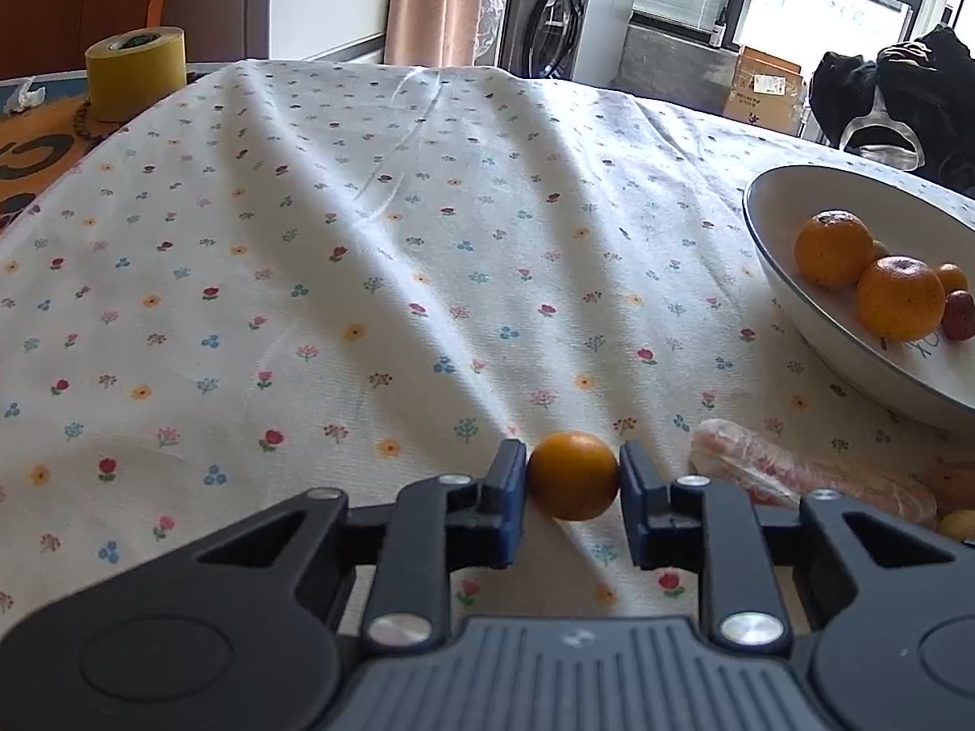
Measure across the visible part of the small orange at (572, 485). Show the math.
Physical span: about 2.2 cm
Endpoints: (572, 431), (572, 521)
Span in pixels = 521 - 431 = 90 px
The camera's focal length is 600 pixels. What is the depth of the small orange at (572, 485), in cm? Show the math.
Depth = focal length * physical span / span in pixels = 600 * 2.2 / 90 = 14.7 cm
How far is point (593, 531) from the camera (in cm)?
16.4
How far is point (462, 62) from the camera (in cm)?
123.3
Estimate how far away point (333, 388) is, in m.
0.184
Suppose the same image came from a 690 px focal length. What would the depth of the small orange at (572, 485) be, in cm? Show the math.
Depth = focal length * physical span / span in pixels = 690 * 2.2 / 90 = 16.9 cm
